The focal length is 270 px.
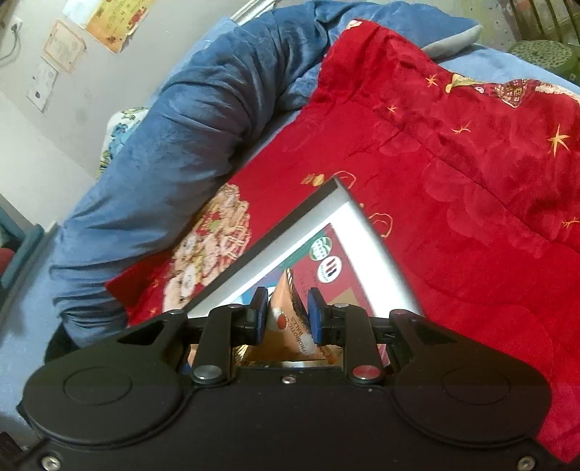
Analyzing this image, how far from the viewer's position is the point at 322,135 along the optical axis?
1.521 ft

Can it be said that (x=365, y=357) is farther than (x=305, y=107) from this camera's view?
No

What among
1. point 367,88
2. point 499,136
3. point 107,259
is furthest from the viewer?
point 107,259

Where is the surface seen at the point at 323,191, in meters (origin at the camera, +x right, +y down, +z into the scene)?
(0.040, -0.044, 0.312)

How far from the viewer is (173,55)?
85.6 centimetres

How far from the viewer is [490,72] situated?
0.27m

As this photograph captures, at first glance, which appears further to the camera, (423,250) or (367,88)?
(367,88)

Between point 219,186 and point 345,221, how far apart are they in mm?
465

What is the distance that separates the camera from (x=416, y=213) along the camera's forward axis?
239 mm

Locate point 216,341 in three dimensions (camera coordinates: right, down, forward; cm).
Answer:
(-2.1, 3.2, 7.1)

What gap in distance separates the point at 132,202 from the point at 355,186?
0.52 metres

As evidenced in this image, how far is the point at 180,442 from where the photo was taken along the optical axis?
0.03 meters

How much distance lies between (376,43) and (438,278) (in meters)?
0.43

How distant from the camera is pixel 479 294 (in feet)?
0.52

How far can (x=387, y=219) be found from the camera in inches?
10.36

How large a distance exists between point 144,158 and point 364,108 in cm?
47.5

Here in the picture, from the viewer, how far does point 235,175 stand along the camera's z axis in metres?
0.65

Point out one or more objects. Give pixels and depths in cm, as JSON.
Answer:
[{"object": "red blanket", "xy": [471, 181], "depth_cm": 20.1}, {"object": "box", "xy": [366, 246], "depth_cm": 25.9}, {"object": "blue blanket", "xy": [181, 127], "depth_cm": 54.1}, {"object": "book", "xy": [326, 261], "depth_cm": 28.4}, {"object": "orange-brown pack", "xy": [290, 319], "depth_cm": 12.5}]
